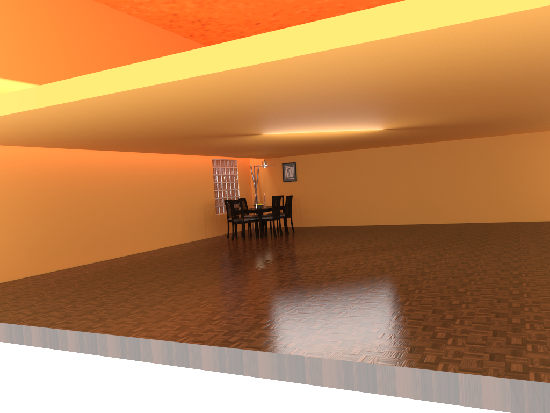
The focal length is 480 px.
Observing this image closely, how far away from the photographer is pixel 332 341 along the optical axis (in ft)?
9.82

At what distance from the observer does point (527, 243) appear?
653cm

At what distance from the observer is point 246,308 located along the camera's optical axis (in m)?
3.96

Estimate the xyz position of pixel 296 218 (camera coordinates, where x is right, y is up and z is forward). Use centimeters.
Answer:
(51, -28, 1152)

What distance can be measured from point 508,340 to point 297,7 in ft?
24.0

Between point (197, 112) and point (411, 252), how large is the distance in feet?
11.8

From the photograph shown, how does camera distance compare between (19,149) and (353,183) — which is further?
(353,183)

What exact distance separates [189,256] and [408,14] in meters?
5.71

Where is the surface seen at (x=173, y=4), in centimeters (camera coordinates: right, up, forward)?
(-172, 342, 805)

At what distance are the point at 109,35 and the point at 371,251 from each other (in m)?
5.55

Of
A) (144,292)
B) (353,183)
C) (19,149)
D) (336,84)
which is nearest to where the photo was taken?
(336,84)

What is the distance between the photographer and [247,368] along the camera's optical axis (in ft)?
9.69

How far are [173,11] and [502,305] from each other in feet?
23.8

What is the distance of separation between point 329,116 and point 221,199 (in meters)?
5.95

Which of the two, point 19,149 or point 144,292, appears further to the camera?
point 19,149

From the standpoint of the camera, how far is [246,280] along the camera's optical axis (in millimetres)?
5199

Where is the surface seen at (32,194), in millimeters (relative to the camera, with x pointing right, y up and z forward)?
(-3347, 159, 6574)

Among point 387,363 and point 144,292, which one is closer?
point 387,363

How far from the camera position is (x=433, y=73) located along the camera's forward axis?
3.36 metres

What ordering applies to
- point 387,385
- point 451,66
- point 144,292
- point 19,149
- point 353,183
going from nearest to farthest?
point 387,385
point 451,66
point 144,292
point 19,149
point 353,183

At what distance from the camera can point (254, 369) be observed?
2.93 m

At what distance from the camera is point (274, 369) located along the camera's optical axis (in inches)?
113

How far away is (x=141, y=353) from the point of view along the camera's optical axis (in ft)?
11.0
